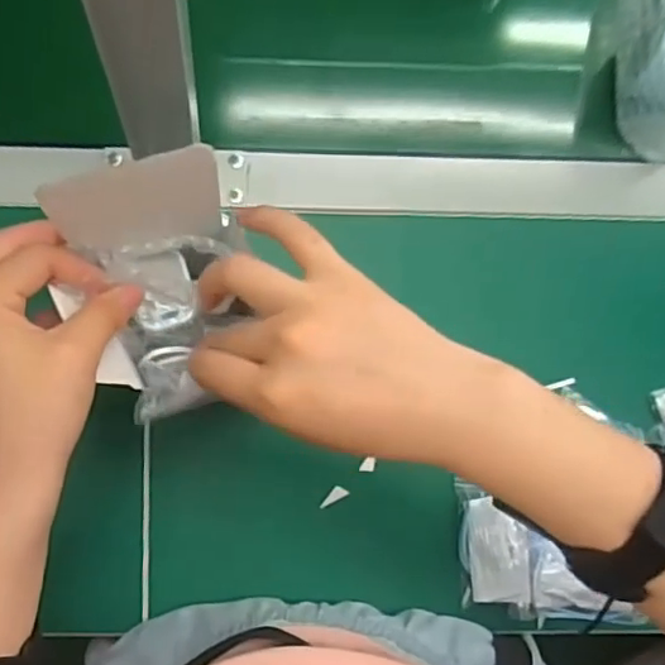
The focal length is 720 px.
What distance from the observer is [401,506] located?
1.650ft

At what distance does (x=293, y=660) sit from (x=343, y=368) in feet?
0.527

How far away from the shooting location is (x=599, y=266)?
56.5 cm

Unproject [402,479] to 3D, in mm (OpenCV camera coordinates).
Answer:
(47, 107, 504)

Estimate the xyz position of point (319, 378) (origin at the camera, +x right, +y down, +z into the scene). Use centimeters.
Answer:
(-0.6, 2.0, 27.9)

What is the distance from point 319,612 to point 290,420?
0.198 meters

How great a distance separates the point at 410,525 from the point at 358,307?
0.258 meters

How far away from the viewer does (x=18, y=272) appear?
11.44 inches

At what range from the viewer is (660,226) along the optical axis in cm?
55.0

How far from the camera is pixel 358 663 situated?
33.9 centimetres

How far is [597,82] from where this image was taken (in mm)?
601

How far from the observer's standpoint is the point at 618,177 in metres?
0.611

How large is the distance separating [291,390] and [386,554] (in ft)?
0.872

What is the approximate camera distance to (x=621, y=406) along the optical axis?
546mm

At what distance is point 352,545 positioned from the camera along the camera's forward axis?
50.1cm

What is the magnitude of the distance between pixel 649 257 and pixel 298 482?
0.296m

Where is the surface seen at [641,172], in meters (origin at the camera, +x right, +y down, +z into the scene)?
(0.230, -0.113, 0.599)
